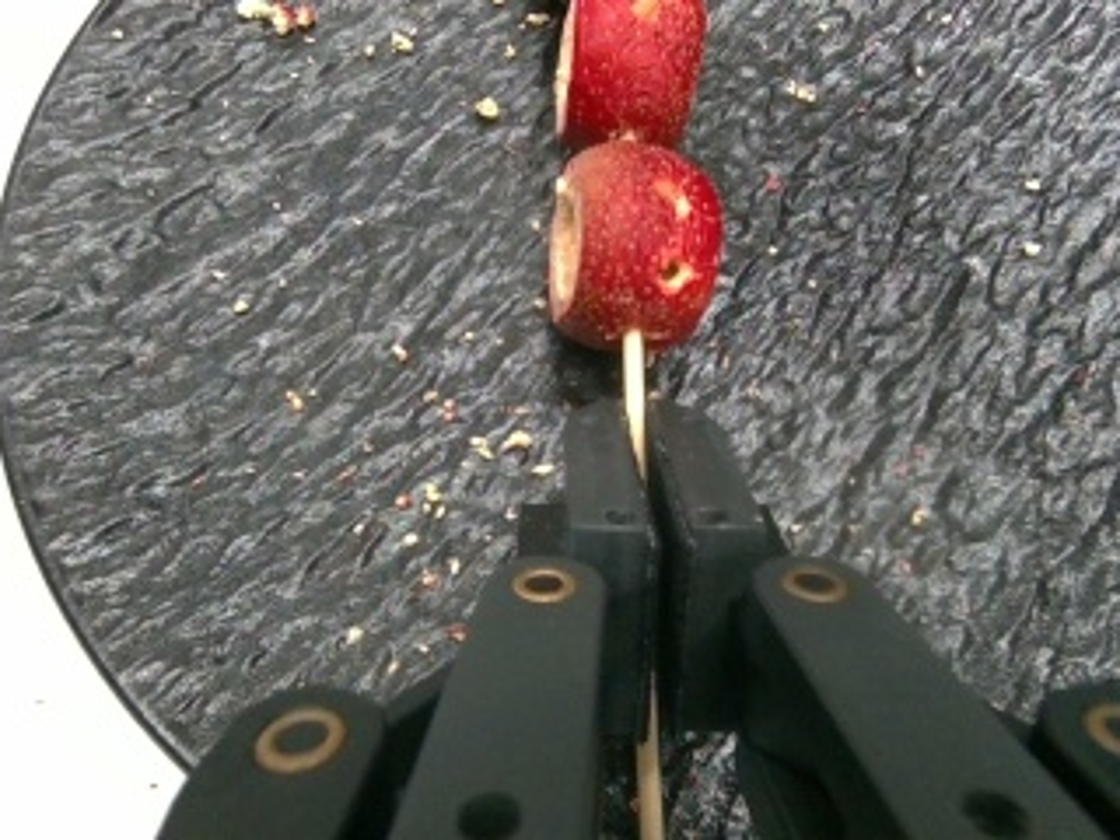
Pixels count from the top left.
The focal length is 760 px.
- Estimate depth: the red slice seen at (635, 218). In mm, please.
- I'd say 94 millimeters.
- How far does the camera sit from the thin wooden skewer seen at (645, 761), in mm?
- Close to 82 millimeters.
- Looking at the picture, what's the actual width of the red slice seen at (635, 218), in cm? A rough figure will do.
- About 2 centimeters.
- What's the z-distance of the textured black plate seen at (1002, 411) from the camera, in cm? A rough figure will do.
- About 12 centimeters.
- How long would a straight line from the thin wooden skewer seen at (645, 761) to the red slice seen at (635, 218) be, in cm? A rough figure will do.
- The distance is about 6 centimeters.
